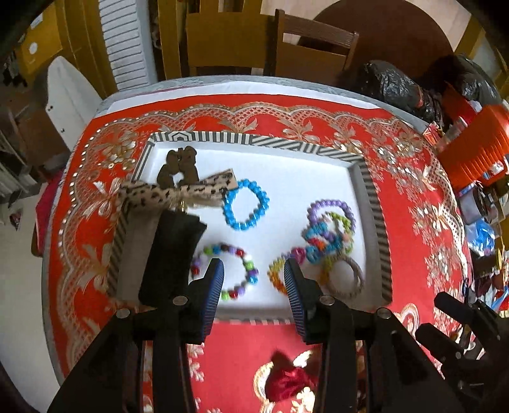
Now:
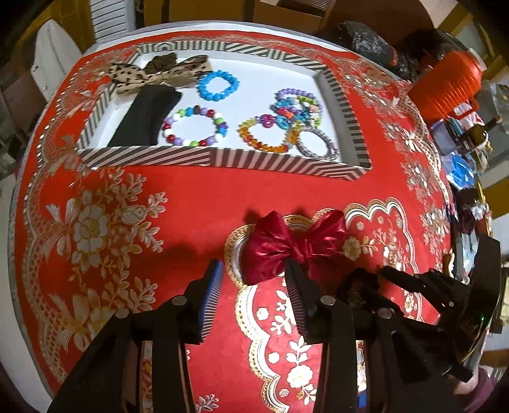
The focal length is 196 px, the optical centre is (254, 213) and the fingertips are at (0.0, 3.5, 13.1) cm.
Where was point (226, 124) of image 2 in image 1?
[256, 271]
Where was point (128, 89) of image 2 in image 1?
[146, 209]
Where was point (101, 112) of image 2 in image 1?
[121, 242]
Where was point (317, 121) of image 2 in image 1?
[348, 249]
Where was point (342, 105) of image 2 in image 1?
[375, 212]
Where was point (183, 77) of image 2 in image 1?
[205, 196]
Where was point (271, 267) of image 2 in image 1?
[289, 391]
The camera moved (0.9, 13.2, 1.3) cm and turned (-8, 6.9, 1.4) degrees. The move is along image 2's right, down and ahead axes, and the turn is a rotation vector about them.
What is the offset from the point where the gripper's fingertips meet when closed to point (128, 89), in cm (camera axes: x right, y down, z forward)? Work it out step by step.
In image 1: (146, 209)
Lens distortion: too large to triangulate
Estimated depth ≈ 17.6 cm
Right of the camera ≈ -16.4 cm
Down from the camera ≈ -16.1 cm
From the fingertips = (right, down, depth) − fingertips = (-16.4, -16.1, 17.6) − (0.0, 3.5, 13.1) = (-16.4, -19.6, 4.5) cm
Between the fingers? no
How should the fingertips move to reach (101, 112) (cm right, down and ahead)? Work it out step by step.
In image 1: (121, 242)
Lens distortion: too large to triangulate
Estimated depth ≈ 15.6 cm
Right of the camera ≈ -18.3 cm
Down from the camera ≈ -12.1 cm
From the fingertips = (right, down, depth) − fingertips = (-18.3, -12.1, 15.6) − (0.0, 3.5, 13.1) = (-18.3, -15.6, 2.5) cm
Between the fingers? no
